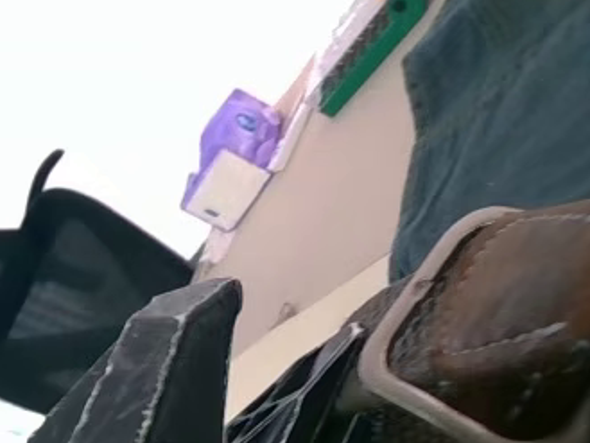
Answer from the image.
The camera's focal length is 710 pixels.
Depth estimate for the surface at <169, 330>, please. Somewhere near 78 mm.
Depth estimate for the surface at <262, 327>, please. Somewhere near 510 mm.
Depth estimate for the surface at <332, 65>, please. Somewhere near 588 mm.
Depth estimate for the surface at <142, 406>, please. Somewhere near 68 mm.
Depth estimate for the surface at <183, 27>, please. Somewhere near 1029 mm.
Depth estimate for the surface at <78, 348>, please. Somewhere near 1176 mm.
